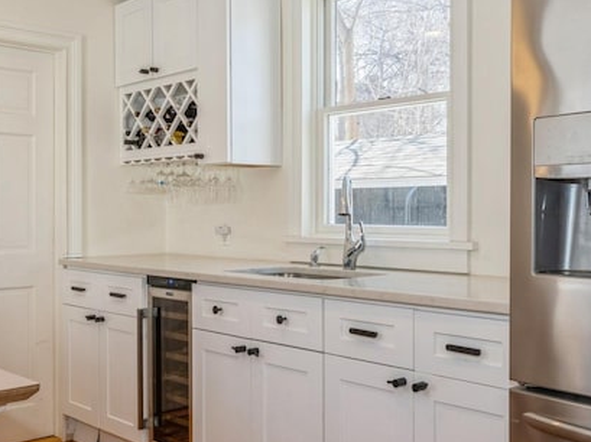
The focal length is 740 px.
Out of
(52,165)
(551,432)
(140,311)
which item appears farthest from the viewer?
(52,165)

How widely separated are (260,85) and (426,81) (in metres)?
0.80

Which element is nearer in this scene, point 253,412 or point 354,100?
point 253,412

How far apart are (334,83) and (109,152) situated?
1.39 meters

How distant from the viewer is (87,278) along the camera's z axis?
3596 mm

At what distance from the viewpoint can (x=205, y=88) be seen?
11.0 feet

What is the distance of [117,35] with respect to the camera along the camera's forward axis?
3963mm

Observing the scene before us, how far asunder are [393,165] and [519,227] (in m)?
1.46

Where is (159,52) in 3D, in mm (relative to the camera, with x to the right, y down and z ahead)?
(-670, -831, 3650)

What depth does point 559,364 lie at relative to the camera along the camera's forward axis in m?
1.61

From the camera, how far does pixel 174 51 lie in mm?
3551

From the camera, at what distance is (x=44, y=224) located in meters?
3.84

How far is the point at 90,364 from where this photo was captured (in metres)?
3.56

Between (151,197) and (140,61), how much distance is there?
791 mm

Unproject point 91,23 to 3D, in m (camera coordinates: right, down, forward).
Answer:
(-1.08, -1.04, 3.92)

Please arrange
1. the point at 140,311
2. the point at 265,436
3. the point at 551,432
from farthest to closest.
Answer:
the point at 140,311
the point at 265,436
the point at 551,432

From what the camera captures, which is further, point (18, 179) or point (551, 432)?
point (18, 179)

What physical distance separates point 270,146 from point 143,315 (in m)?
0.95

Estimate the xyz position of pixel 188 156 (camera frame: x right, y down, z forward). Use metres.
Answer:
(-0.50, -0.30, 3.45)

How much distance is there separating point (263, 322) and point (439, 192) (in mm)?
887

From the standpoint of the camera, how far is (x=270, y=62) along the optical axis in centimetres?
342

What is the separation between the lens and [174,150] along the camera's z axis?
3560mm

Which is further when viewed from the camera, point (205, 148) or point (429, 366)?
point (205, 148)
